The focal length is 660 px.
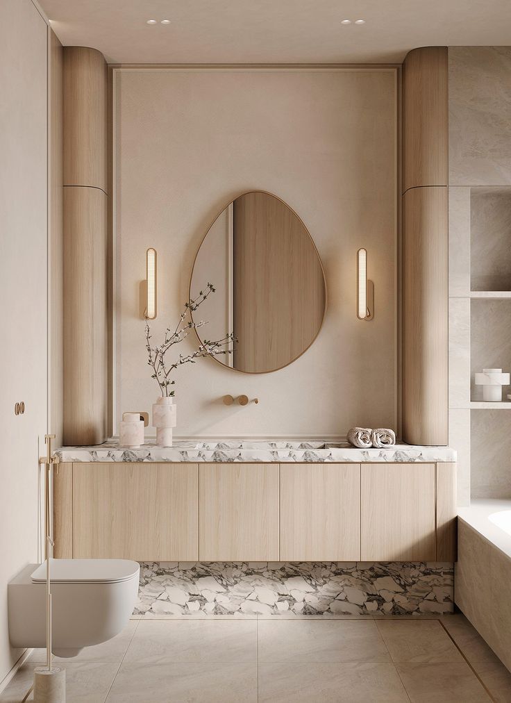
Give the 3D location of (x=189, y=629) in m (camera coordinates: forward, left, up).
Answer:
(2.94, 0.29, -1.24)

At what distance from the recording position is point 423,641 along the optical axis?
2803 millimetres

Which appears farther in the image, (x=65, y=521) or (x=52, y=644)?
(x=65, y=521)

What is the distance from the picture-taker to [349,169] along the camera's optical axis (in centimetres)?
336

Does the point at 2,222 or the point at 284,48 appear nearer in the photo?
the point at 2,222

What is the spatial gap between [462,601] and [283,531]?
86 cm

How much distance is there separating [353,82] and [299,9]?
63cm

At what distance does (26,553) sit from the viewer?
266cm

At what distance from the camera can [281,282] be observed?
335cm

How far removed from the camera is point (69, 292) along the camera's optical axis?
3164 mm

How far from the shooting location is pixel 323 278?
3336 mm

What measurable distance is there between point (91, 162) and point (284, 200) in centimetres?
96

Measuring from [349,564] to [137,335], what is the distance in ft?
5.03

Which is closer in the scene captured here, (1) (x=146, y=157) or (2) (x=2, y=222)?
(2) (x=2, y=222)

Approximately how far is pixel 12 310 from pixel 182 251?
1.10m

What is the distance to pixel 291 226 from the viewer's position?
10.9 ft

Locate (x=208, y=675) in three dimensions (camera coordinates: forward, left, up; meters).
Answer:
(2.52, 0.18, -1.24)

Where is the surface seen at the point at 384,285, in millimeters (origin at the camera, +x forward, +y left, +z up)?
(3375, -659, 339)

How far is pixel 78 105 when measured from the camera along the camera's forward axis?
315cm

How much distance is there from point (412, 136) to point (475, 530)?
185 centimetres

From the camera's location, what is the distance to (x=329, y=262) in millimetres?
3375
